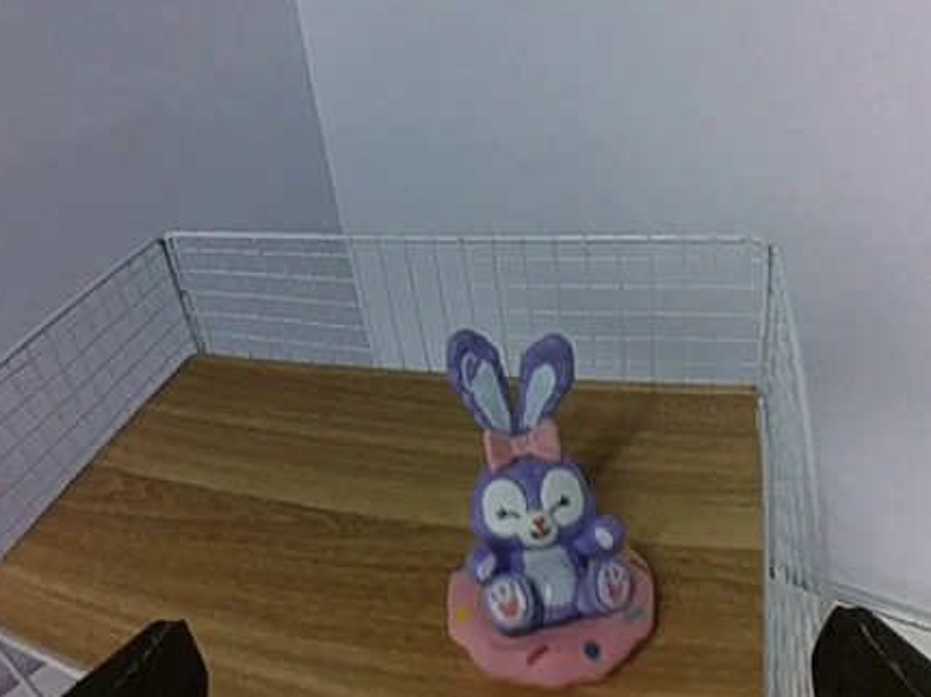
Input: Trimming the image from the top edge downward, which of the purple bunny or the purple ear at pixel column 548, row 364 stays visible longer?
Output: the purple bunny
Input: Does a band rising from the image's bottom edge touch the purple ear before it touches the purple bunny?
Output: no
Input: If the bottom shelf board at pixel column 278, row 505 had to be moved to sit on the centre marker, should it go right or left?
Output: right
